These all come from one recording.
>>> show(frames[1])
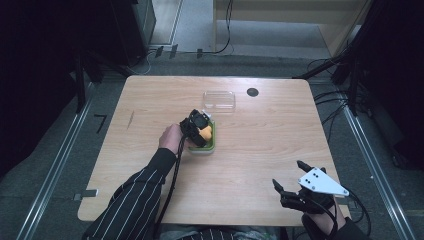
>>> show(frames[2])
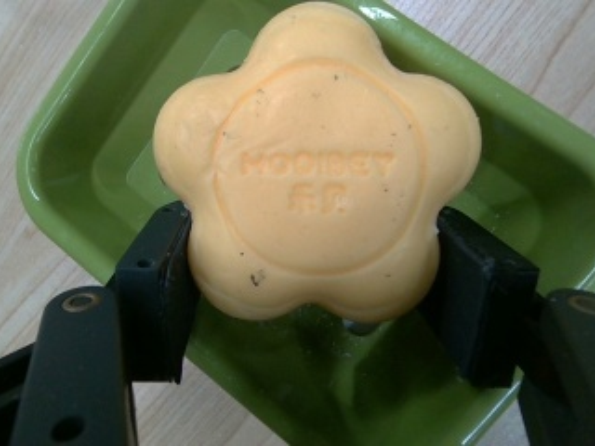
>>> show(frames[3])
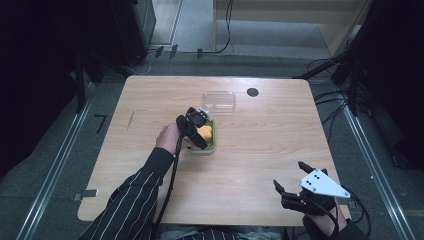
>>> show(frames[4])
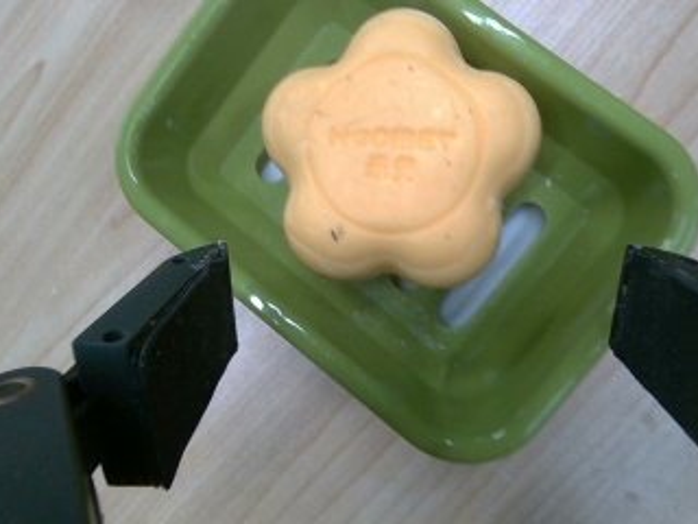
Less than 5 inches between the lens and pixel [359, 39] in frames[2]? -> yes
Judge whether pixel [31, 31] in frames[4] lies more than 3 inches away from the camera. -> yes
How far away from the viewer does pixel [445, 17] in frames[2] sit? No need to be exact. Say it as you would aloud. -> five inches
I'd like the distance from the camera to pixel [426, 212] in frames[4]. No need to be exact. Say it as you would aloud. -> four inches
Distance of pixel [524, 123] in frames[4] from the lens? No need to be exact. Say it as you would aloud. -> four inches
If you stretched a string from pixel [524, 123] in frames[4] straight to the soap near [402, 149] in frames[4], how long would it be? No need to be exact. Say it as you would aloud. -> one inch
